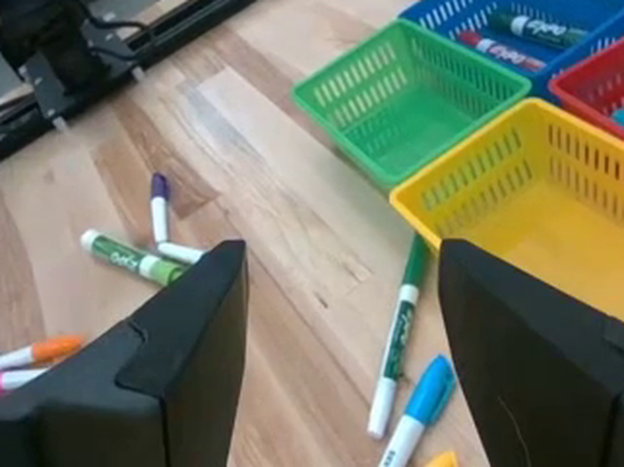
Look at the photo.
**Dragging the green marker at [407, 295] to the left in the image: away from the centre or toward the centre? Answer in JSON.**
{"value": "toward the centre"}

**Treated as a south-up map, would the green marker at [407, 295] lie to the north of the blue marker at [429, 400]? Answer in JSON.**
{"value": "no"}

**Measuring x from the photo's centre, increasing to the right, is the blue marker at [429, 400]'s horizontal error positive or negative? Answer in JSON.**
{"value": "positive"}

